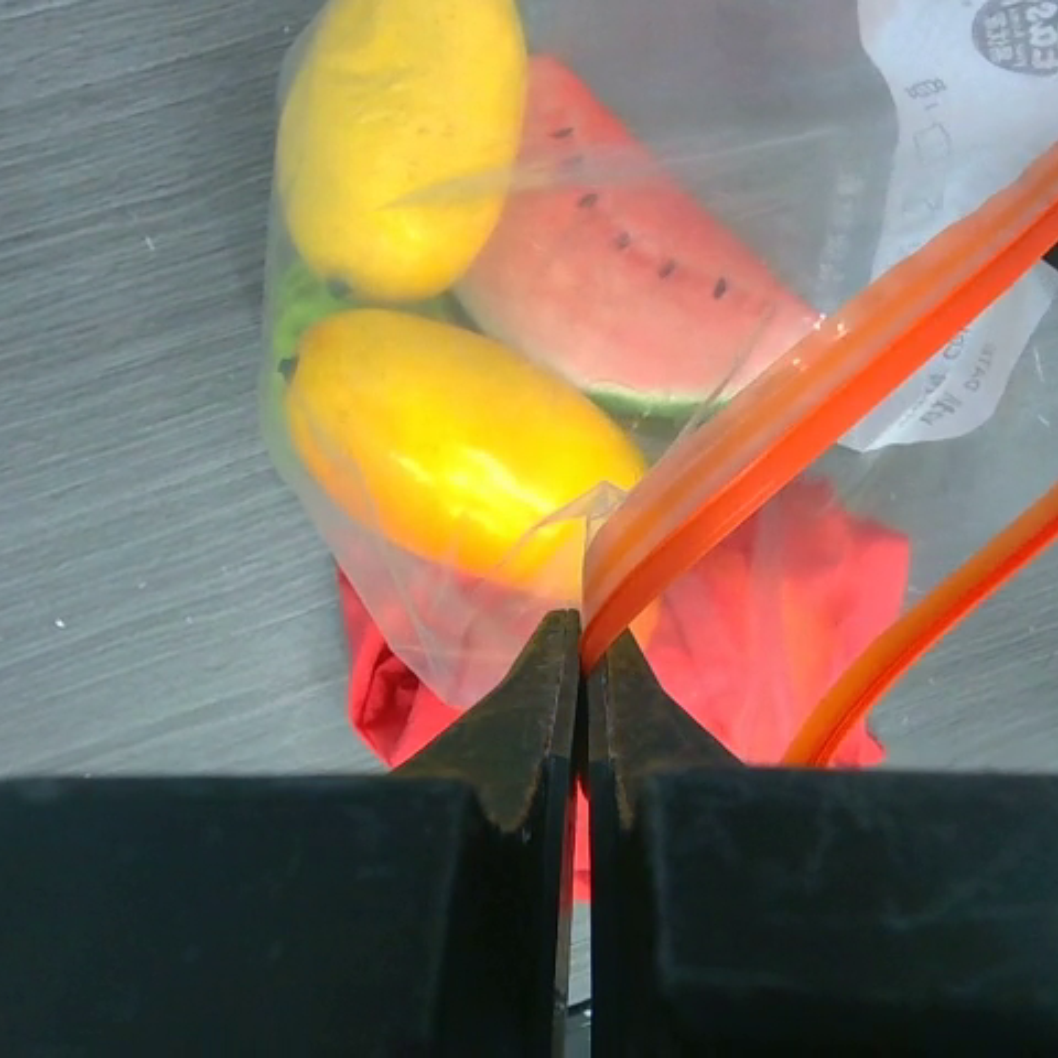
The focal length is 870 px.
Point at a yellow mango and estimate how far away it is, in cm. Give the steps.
Position in the image: (406, 93)
Opposite edges: (278, 149), (516, 149)
Size in the image = 516 - 278 = 238 px
True size ≈ 6.9 cm
Distance from the camera = focal length · true size / size in the image = 870 · 6.9 / 238 = 25.2 cm
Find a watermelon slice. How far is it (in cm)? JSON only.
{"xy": [607, 276], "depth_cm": 26.1}
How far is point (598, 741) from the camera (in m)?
0.091
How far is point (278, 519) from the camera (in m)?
0.347
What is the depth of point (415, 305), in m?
0.255
